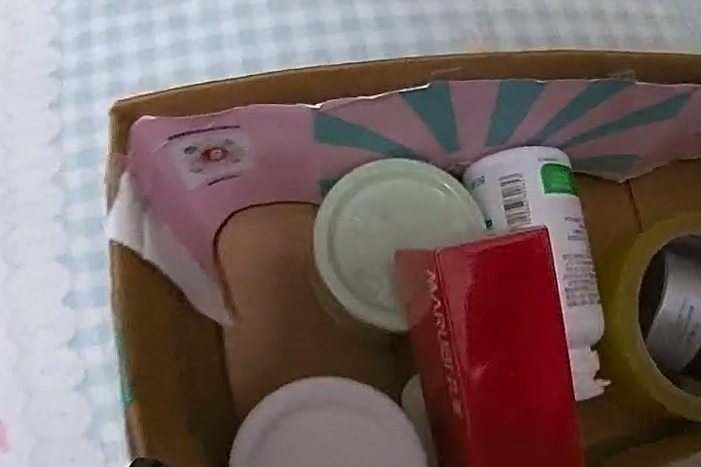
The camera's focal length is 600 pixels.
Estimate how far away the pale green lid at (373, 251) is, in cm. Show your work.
Real size ≈ 6.3 cm
Endpoints: (335, 299), (441, 169)
Apparent size = √((441 − 335)² + (299 − 169)²) = 168 px
Distance from the camera = focal length × real size / apparent size = 600 × 6.3 / 168 = 22.5 cm
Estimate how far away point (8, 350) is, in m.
0.221
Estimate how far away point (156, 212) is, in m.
0.175
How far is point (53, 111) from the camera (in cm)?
24.1
